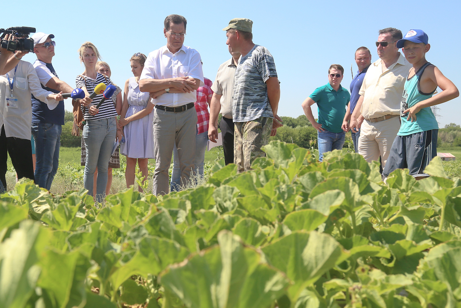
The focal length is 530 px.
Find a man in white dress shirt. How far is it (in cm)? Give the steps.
Pixel: (173, 101)
Edges: (165, 193), (175, 14)
Apparent size = √((175 - 165)² + (193 - 14)²) = 179 px
Physical size ≈ 165.5 cm
Distance from the camera = focal length × physical size / apparent size = 530 × 165.5 / 179 = 490.0 cm
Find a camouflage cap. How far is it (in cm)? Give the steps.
Pixel: (239, 25)
Edges: (223, 29), (252, 24)
Apparent size = √((252 - 223)² + (29 - 24)²) = 29 px
Physical size ≈ 26.5 cm
Distance from the camera = focal length × physical size / apparent size = 530 × 26.5 / 29 = 484.3 cm
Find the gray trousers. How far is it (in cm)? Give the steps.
Pixel: (166, 144)
Edges: (165, 194), (179, 112)
Apparent size = √((179 - 165)² + (194 - 112)²) = 83 px
Physical size ≈ 76.7 cm
Distance from the camera = focal length × physical size / apparent size = 530 × 76.7 / 83 = 489.8 cm
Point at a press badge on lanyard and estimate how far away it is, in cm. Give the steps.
Pixel: (11, 97)
Edges: (10, 107), (16, 65)
Apparent size = √((16 - 10)² + (107 - 65)²) = 42 px
Physical size ≈ 37.4 cm
Distance from the camera = focal length × physical size / apparent size = 530 × 37.4 / 42 = 472.0 cm
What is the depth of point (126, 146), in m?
5.620
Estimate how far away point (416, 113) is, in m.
4.144
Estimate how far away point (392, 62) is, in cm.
494.4
